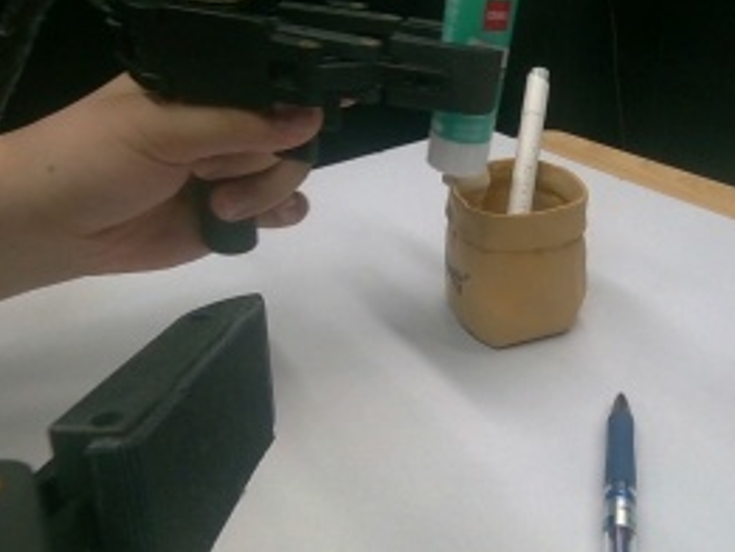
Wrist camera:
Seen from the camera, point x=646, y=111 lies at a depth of 51.5 in.
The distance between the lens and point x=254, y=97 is 8.5 in.
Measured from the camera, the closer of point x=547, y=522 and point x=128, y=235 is point x=547, y=522.
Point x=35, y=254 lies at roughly 10.3 in from the camera.
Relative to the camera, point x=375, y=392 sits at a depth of 11.7 in.
